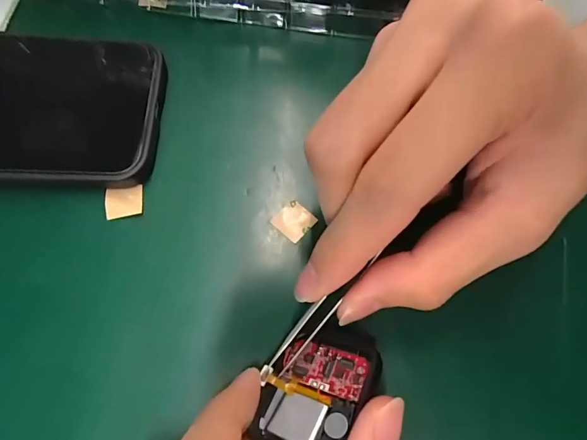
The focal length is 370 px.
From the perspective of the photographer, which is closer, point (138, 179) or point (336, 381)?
point (336, 381)

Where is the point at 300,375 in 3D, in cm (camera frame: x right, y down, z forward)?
(0.2, 5.4, 13.0)

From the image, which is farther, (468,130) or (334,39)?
(334,39)

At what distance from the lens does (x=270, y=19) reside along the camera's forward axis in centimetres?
20.4

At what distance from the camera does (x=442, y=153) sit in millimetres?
100

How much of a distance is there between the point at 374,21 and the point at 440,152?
0.132m

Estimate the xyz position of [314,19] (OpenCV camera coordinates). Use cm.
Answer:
(1.1, -10.7, 20.1)

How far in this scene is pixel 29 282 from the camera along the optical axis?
21.3 centimetres

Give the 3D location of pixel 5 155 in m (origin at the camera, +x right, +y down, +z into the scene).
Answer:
(-0.120, -0.027, 0.156)

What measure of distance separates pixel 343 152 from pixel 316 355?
7.2cm

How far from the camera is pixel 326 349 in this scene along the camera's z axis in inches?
5.24

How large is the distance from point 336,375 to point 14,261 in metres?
0.192

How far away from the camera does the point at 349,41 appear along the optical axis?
0.208m

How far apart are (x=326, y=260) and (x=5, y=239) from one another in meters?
0.188

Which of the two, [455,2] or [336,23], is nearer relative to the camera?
[455,2]

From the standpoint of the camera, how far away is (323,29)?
204mm

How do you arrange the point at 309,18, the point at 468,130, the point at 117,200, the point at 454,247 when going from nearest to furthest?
the point at 468,130
the point at 454,247
the point at 117,200
the point at 309,18

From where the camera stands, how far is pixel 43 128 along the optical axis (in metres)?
0.162

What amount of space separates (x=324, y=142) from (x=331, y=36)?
0.125 metres

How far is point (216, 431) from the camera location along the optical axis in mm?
101

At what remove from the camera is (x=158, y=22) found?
0.681ft

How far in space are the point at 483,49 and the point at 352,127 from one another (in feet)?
0.121

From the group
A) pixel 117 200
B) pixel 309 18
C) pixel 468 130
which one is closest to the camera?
pixel 468 130
